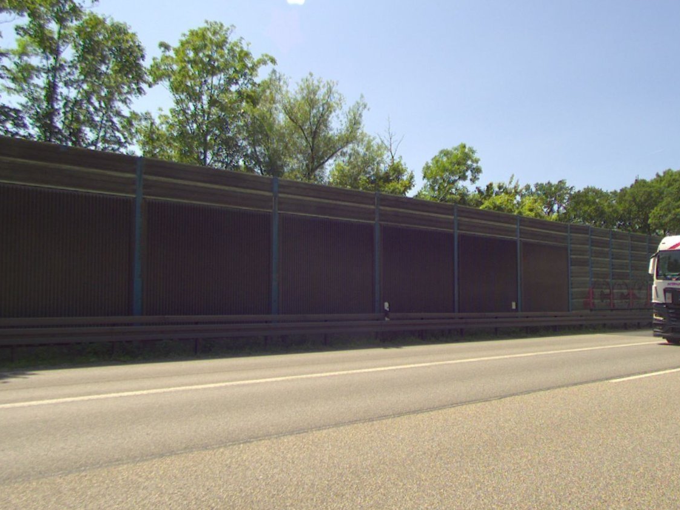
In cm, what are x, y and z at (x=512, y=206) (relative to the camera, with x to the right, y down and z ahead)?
(841, -228, 2922)

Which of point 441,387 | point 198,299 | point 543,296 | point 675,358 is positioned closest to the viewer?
point 441,387

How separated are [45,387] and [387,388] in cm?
538

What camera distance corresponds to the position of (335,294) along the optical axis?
18.9 m

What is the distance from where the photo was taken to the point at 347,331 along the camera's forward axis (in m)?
17.4

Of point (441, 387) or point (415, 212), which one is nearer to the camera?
point (441, 387)

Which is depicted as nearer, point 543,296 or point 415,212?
point 415,212

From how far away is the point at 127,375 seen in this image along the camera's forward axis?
1092 centimetres

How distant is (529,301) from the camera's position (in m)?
25.2

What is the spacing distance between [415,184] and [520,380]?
73.0 ft

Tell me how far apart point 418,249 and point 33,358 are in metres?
12.7

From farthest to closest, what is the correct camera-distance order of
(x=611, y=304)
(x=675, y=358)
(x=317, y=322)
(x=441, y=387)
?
(x=611, y=304) > (x=317, y=322) > (x=675, y=358) > (x=441, y=387)

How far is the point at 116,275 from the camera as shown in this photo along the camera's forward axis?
14795 mm

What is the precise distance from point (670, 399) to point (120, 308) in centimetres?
1196

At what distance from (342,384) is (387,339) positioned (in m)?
9.43

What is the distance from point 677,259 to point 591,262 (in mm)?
8716

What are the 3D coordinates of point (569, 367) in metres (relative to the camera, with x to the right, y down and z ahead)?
(4.72, 2.24, 12.16)

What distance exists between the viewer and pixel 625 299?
30.6 m

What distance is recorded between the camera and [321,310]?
1852 centimetres

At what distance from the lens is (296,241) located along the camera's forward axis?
18126 millimetres

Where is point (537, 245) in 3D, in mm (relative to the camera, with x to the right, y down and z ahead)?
(8551, -376, 25880)

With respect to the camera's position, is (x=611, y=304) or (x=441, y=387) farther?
(x=611, y=304)

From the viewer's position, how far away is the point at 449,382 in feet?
33.1
